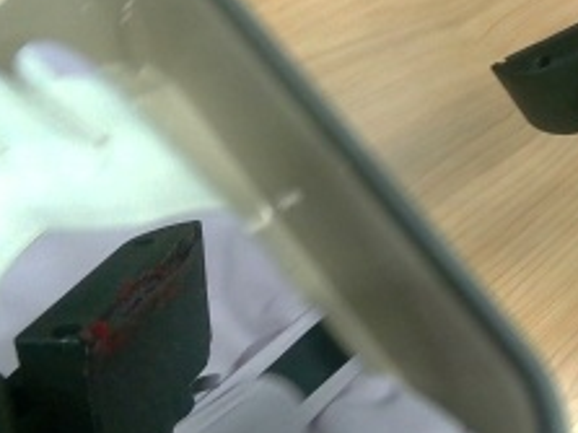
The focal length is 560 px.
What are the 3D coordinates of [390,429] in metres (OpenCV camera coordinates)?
(0.031, 0.065, 0.166)

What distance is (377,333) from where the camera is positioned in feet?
0.747

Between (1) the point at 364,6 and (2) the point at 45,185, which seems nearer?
(2) the point at 45,185

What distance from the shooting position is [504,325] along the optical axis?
0.523 feet

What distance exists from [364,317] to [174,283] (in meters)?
0.157

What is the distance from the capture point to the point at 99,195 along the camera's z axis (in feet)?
0.617

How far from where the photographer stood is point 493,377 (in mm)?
167

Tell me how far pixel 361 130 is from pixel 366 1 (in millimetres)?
93

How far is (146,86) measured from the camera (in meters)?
0.290

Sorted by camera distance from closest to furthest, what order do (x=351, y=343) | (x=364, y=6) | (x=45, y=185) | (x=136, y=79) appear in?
(x=45, y=185)
(x=351, y=343)
(x=136, y=79)
(x=364, y=6)

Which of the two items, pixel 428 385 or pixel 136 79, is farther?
pixel 136 79

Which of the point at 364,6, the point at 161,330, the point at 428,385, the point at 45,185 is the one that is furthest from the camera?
the point at 364,6

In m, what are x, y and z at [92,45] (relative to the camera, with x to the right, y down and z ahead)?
(-0.089, -0.078, 0.278)

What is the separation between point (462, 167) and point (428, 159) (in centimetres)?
1.9

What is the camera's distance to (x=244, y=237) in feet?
0.640

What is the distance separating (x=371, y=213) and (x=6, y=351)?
11.2 cm

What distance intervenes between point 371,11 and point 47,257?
23.9 centimetres

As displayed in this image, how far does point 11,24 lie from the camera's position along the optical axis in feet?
0.811

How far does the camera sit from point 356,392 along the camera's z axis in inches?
6.76

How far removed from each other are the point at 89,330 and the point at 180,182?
0.134 meters

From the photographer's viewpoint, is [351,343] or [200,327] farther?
[351,343]

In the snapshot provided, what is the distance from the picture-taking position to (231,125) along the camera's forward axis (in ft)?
0.838

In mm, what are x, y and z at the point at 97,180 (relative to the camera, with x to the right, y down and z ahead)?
(-60, -11, 191)
